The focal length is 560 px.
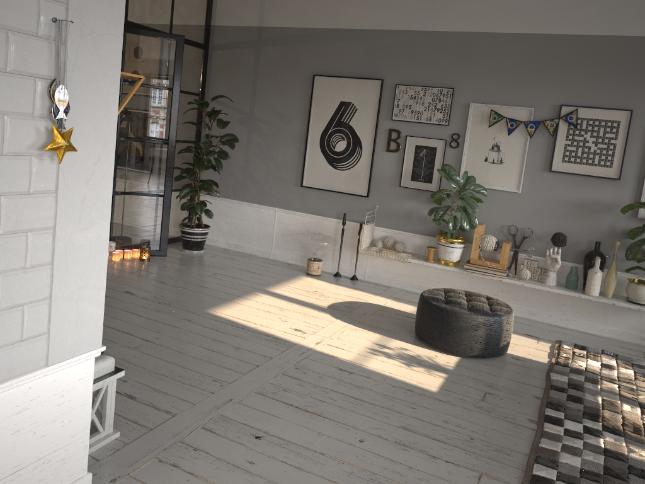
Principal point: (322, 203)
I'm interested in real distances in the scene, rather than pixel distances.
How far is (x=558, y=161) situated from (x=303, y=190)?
2.65 metres

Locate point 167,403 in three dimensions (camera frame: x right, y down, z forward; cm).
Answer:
(-82, 105, 293)

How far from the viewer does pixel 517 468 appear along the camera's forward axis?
2.70 m

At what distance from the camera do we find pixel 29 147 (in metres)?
1.71

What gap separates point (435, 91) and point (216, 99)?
8.78ft

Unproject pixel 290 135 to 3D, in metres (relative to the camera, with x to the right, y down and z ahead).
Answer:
(-0.37, -0.77, 6.29)

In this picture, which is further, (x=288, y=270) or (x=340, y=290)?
(x=288, y=270)

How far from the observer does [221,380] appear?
3.26 meters

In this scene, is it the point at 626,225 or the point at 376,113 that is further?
the point at 376,113

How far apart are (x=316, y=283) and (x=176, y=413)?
2.86 meters

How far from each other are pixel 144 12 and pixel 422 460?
4.98 metres

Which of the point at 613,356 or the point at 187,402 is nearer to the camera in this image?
the point at 187,402

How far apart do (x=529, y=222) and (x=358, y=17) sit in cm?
271

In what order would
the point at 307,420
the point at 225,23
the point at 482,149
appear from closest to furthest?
the point at 307,420 < the point at 482,149 < the point at 225,23

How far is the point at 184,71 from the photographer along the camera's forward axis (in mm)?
6392

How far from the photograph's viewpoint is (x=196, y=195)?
647 cm

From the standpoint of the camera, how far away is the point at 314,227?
6217mm

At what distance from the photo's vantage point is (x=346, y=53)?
5.93 metres

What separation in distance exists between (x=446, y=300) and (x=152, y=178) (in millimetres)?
3269

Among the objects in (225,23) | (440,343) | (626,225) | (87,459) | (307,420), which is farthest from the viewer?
(225,23)

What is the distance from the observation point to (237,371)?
3.41 metres

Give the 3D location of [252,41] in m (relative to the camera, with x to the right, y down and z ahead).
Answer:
(-0.81, -1.87, 6.43)

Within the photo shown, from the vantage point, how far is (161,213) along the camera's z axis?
19.3 ft
